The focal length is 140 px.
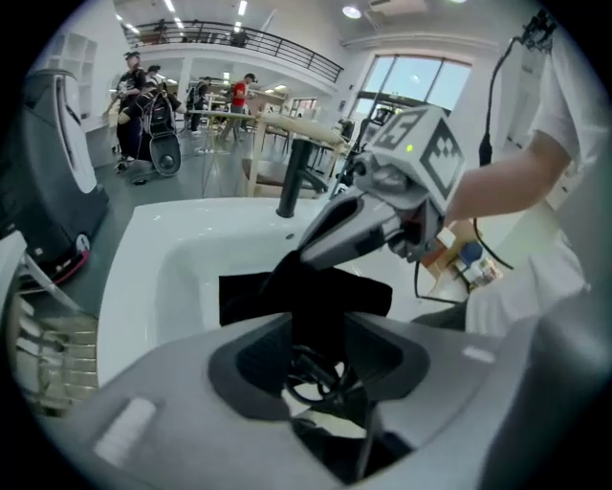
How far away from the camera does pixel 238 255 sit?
0.30 m

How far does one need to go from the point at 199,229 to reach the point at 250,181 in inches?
15.01

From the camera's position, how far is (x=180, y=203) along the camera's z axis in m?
0.26

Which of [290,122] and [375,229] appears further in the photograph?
[290,122]

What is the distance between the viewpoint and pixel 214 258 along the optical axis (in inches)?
10.60

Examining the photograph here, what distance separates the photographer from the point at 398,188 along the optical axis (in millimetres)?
112

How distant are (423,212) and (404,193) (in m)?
0.02

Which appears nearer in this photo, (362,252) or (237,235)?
(362,252)

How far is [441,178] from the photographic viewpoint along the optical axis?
8.9 cm

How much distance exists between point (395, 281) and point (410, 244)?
0.839 feet

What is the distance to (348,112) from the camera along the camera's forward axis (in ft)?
13.01

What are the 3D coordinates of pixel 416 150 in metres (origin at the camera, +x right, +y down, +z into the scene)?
(0.076, -0.068, 0.082)

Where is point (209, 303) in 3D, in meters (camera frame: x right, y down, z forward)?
(-0.208, 0.123, 0.246)

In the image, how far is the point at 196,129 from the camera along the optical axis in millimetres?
2557

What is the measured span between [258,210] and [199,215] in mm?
134

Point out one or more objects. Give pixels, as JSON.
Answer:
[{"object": "looped black cord", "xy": [313, 378]}]

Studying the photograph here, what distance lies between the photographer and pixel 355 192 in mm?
163

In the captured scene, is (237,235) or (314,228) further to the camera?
(237,235)
